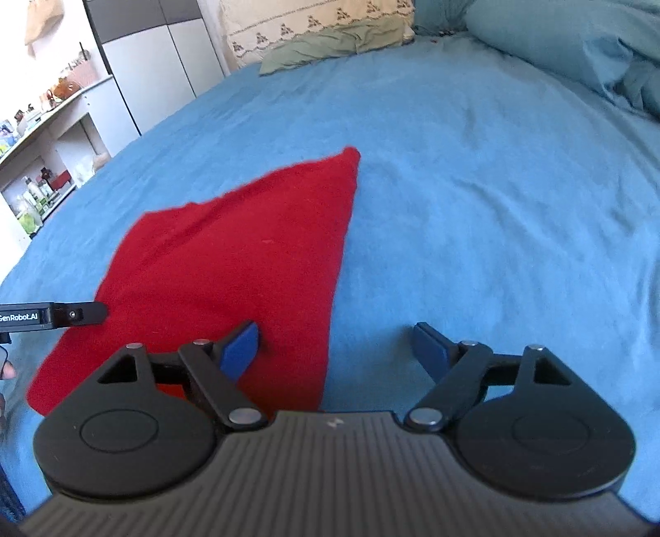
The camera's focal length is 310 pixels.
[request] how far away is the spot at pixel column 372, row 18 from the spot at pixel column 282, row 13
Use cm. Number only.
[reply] 44.6
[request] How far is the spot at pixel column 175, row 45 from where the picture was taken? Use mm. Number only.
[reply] 1235
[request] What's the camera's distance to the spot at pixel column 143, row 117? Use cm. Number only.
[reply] 108.1
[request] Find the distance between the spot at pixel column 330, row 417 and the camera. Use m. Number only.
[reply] 0.061
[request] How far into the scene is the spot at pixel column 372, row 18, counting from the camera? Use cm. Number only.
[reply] 110.0
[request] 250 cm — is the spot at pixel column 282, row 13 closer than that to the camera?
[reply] Yes
